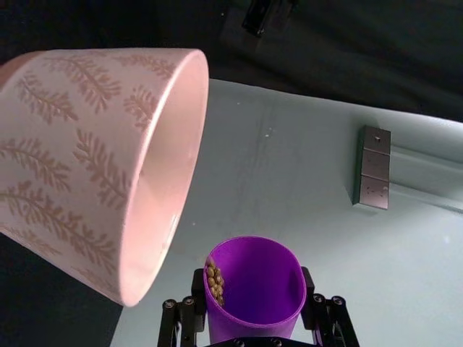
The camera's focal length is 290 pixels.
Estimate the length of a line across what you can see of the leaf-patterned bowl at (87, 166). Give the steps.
Physical span ≈ 9.8 cm
Edges: (104, 50), (104, 295)
Apparent span = 295 - 50 = 245 px
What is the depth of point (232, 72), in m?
0.833
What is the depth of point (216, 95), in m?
0.918
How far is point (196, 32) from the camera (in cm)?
42.3
